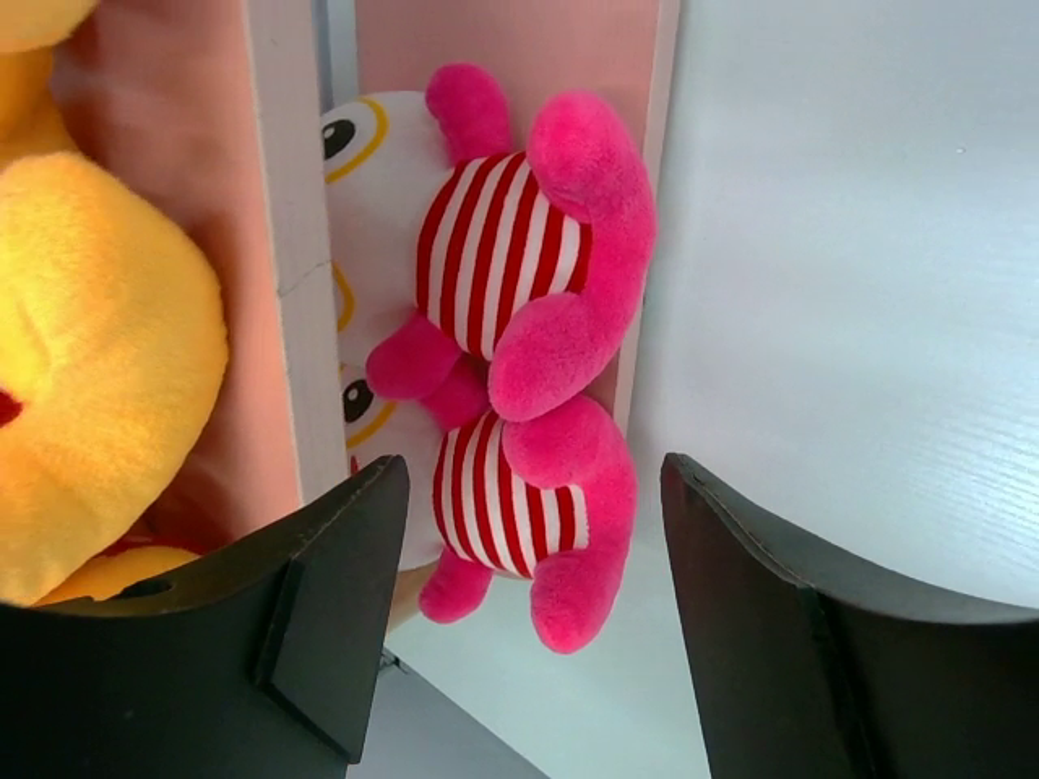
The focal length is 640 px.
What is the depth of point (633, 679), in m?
0.381
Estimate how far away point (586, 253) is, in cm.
22.8
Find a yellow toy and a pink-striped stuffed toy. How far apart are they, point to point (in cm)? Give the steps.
Yellow toy: pixel (114, 340), depth ~ 12.1 cm
Pink-striped stuffed toy: pixel (492, 260), depth ~ 23.6 cm
Offset in the image plane ~ 7.7 cm
Depth offset = 23.6 - 12.1 = 11.5 cm
Total distance = sqrt(offset in the image plane**2 + depth offset**2) = sqrt(7.7**2 + 11.5**2) = 13.8 cm
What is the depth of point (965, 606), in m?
0.064
